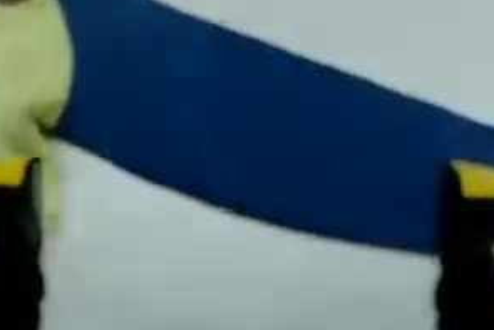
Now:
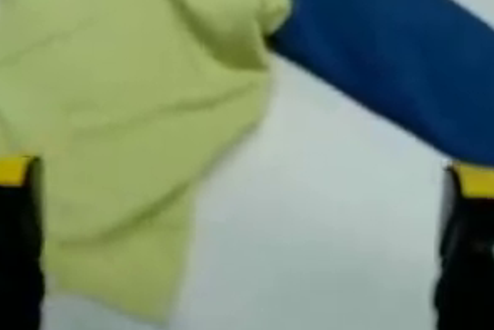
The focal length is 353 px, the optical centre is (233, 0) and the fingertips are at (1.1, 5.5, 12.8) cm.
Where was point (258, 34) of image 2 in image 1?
[36, 128]
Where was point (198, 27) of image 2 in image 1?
out of view
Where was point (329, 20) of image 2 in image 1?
[108, 91]
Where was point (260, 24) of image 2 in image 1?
[37, 119]
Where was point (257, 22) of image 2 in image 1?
[33, 118]
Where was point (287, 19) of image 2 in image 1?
[67, 104]
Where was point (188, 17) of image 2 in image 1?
out of view
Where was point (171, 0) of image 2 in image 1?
out of view
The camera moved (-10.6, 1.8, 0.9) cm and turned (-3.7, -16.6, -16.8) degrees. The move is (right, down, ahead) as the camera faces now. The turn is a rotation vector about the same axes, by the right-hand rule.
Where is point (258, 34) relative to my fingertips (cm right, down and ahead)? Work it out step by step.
In image 1: (36, 128)
Lens distortion: too large to triangulate
Depth ≈ 22.8 cm
Right of the camera = (x - centre x) × depth / focal length = (258 - 233) × 22.8 / 353 = 1.6 cm
Down from the camera = (y - centre y) × depth / focal length = (34 - 0) × 22.8 / 353 = 2.2 cm
From the fingertips = (right, down, depth) - fingertips = (1.6, 2.2, 22.8) - (1.1, 5.5, 12.8) = (0.5, -3.3, 10.0) cm
Between the fingers? no
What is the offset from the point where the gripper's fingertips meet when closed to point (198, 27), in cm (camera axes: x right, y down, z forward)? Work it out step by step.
In image 1: out of view, so can't triangulate
Depth ≈ 25.8 cm
Right of the camera = (x - centre x) × depth / focal length = (198 - 233) × 25.8 / 353 = -2.6 cm
Down from the camera = (y - centre y) × depth / focal length = (27 - 0) × 25.8 / 353 = 2.0 cm
From the fingertips = (right, down, depth) - fingertips = (-2.6, 2.0, 25.8) - (1.1, 5.5, 12.8) = (-3.7, -3.5, 13.0) cm
Between the fingers? no
